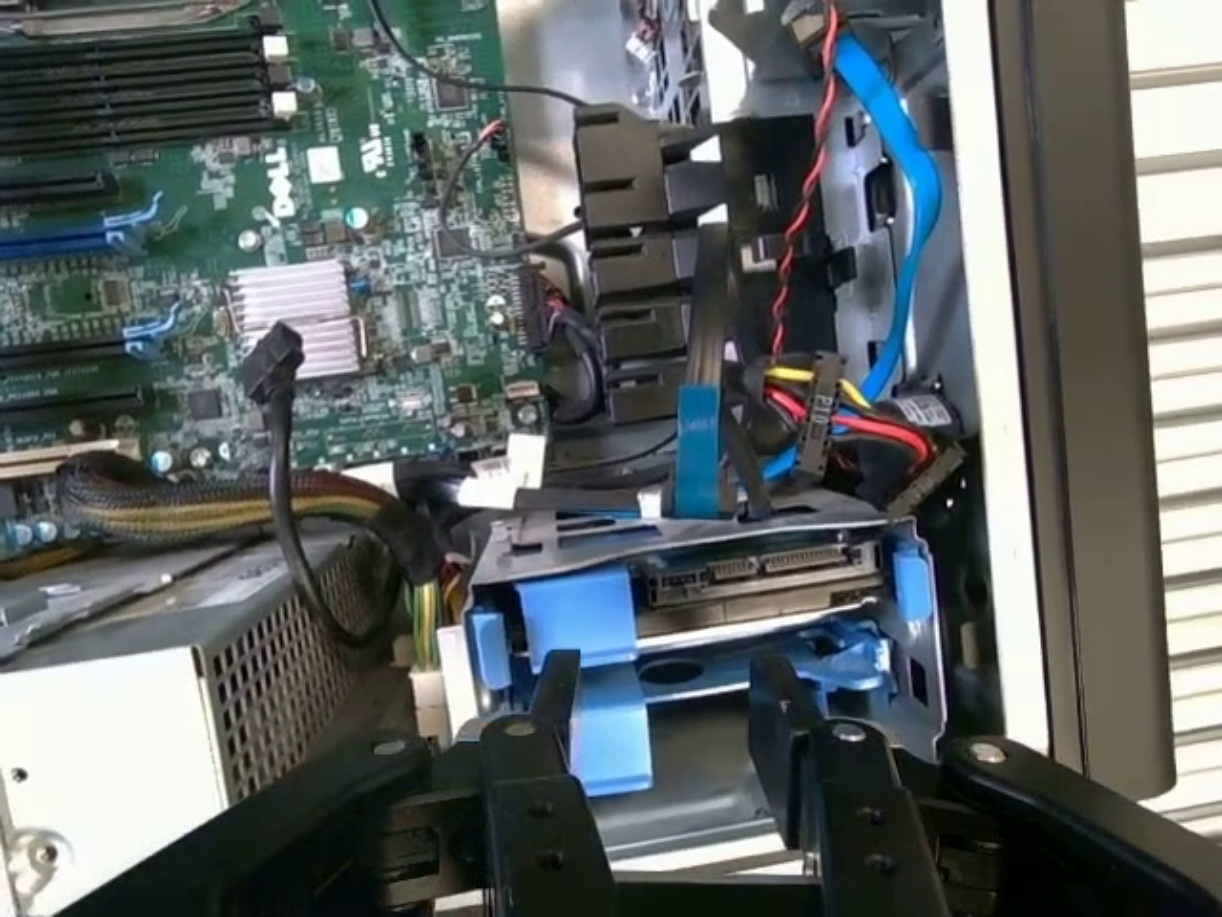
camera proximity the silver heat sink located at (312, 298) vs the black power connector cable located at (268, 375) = black power connector cable
